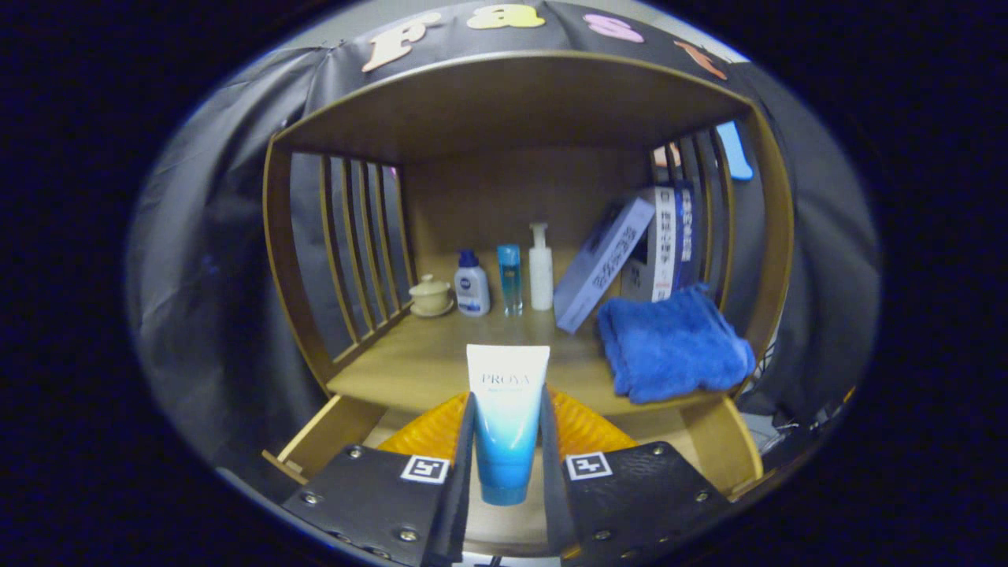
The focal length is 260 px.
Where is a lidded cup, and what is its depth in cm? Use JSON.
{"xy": [431, 296], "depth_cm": 47.4}
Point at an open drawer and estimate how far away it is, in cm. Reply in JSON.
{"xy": [327, 433], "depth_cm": 22.6}
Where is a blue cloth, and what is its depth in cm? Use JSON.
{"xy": [669, 346], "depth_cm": 22.6}
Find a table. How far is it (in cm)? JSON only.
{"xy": [425, 358], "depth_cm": 35.0}
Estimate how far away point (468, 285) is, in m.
0.47
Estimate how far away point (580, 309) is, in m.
0.37
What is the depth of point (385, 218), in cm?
43.3
